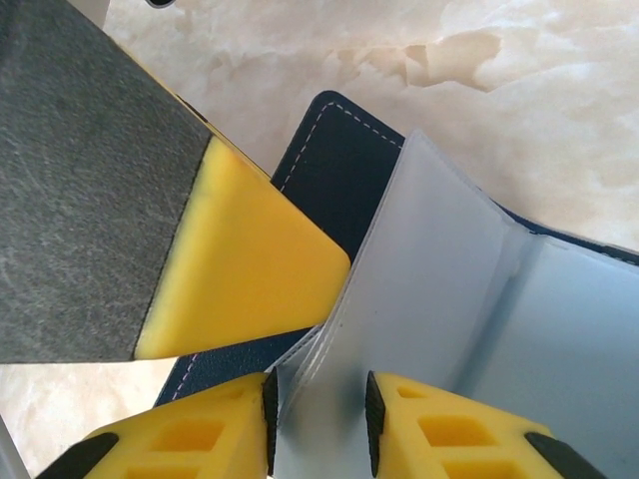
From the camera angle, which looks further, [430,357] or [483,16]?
[483,16]

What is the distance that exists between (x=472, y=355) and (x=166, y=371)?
0.462ft

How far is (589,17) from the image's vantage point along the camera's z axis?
0.452 ft

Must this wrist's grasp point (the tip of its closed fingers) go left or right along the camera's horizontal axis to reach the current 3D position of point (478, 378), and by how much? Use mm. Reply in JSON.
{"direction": "right", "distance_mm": 48}

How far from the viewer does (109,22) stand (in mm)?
348

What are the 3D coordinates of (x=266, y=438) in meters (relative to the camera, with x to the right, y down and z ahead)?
(-0.011, 0.041, 0.081)

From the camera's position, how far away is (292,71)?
0.207 meters

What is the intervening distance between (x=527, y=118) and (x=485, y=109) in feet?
0.051

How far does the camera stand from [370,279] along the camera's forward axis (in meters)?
0.094

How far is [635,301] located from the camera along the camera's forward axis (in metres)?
0.108

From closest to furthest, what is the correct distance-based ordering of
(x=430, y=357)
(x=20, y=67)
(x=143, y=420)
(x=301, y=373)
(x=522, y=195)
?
1. (x=20, y=67)
2. (x=143, y=420)
3. (x=301, y=373)
4. (x=430, y=357)
5. (x=522, y=195)

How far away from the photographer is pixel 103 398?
0.671 ft

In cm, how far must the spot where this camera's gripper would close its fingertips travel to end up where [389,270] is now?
3.3

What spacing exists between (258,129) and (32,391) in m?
0.210

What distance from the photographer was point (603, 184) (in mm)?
121

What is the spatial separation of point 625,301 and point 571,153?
50 mm

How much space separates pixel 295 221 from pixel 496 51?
132 millimetres

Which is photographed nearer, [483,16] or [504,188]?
[504,188]

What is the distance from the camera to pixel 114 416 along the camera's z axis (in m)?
0.196

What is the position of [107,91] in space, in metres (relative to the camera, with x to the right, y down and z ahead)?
(-0.028, -0.020, 0.051)

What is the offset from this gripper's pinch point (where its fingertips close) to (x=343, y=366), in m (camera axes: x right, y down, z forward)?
(0.005, -0.006, 0.001)

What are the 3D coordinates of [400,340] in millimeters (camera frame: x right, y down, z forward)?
(21, 25, 102)

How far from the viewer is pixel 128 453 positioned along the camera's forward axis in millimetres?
59

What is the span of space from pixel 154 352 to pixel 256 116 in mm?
175

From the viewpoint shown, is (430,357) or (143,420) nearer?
(143,420)

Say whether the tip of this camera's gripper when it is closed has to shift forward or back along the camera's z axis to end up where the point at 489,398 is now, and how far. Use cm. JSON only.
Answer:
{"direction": "forward", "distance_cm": 2.5}

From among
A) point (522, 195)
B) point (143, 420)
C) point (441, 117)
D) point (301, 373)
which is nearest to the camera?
point (143, 420)
